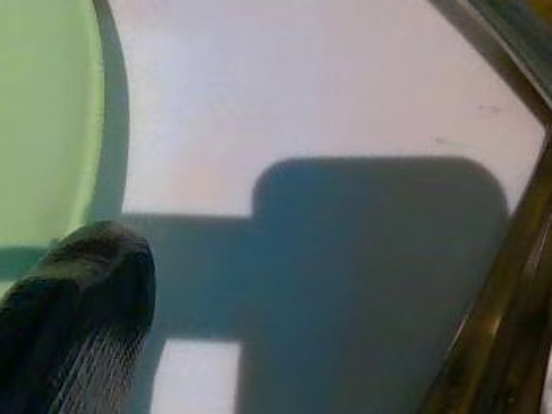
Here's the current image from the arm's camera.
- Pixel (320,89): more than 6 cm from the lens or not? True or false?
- true
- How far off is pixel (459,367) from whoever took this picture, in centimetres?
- That's 9.6 cm.
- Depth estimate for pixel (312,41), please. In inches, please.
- 5.7 in.
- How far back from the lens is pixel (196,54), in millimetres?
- 146 mm.
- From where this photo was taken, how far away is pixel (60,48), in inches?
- Its depth is about 5.2 in.
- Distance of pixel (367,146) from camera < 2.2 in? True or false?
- false
